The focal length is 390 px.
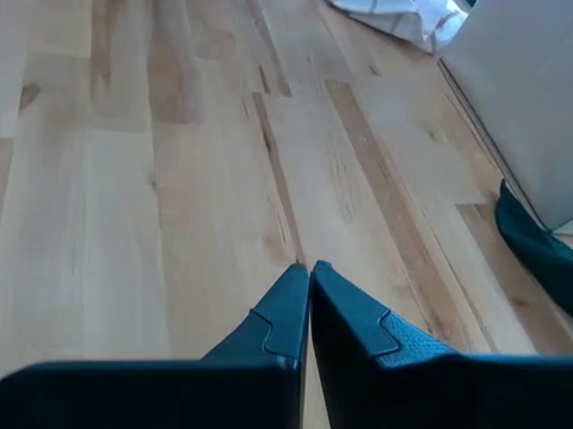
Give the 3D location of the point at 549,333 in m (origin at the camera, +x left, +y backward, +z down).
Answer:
(-0.209, -0.310, 0.094)

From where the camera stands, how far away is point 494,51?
0.442 metres

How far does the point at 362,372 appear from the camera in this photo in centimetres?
6.4

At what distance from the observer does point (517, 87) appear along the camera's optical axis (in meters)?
0.413

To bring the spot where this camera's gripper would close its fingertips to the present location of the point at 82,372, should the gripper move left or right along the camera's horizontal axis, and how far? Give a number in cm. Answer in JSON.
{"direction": "left", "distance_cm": 2.5}

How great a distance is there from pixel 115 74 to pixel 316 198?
19.2 cm

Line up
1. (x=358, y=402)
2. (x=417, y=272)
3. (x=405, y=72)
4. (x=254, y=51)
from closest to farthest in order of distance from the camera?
1. (x=358, y=402)
2. (x=417, y=272)
3. (x=254, y=51)
4. (x=405, y=72)

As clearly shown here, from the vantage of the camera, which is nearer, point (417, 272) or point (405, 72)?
point (417, 272)

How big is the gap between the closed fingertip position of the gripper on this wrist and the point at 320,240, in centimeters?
17.5

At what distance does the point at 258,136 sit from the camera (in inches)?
12.73

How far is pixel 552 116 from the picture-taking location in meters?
0.375

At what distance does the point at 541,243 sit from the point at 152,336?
0.331 meters

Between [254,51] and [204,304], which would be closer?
[204,304]

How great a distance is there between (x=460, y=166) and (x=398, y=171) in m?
0.086

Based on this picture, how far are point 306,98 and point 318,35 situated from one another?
13.1cm

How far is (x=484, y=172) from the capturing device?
1.347 feet

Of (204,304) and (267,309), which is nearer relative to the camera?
(267,309)

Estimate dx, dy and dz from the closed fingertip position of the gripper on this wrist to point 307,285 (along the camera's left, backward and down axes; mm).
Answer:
(2, 21, -3)

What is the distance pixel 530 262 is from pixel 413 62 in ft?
0.962

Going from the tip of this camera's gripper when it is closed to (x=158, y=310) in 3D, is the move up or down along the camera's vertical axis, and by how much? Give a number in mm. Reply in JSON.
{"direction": "down", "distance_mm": 35}

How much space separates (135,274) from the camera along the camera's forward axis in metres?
0.221

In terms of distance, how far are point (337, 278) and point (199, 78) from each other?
0.297m

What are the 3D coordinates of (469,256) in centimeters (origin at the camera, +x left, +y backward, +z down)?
(-15.4, -32.8, 3.6)

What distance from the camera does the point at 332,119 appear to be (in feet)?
1.224

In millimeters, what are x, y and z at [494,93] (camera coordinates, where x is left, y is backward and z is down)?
(-236, -442, -137)

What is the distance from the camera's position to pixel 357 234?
300mm

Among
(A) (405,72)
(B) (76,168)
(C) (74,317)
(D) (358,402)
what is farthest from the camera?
(A) (405,72)
